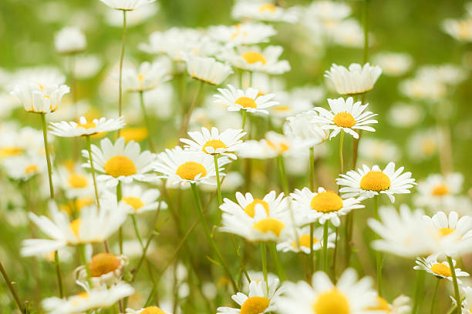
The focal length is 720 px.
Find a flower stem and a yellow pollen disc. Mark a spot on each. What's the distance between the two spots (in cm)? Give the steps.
Flower stem: at (210, 236), depth ≈ 39.6 cm
Yellow pollen disc: at (119, 166), depth ≈ 42.0 cm
Difference in the image plane ≈ 6.6 cm
Depth difference = 42.0 - 39.6 = 2.4 cm
Distance = √(difference in the image plane² + depth difference²) = √(6.6² + 2.4²) = 7.0 cm
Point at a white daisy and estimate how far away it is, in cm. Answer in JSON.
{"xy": [375, 182], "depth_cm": 39.2}
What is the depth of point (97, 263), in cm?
37.5
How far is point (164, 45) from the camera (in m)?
0.496
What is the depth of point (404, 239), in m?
0.300
